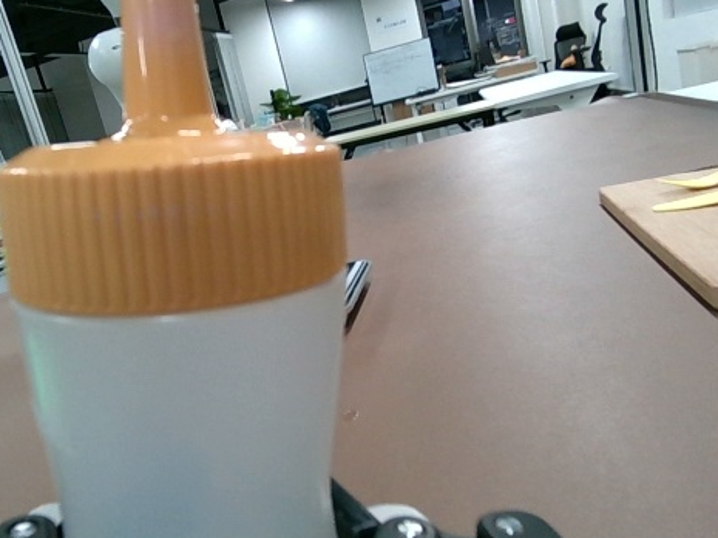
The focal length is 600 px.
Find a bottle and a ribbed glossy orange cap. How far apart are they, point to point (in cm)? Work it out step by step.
Bottle: at (175, 249), depth: about 7.7 cm
Ribbed glossy orange cap: at (178, 215), depth: about 7.6 cm
Offset in the image plane: about 0.4 cm
Depth offset = 7.7 - 7.6 = 0.1 cm
Straight-line distance = sqrt(offset in the image plane^2 + depth offset^2) = sqrt(0.4^2 + 0.1^2) = 0.4 cm
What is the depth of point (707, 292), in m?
0.376
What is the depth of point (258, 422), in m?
0.085
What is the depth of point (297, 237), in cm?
8.4
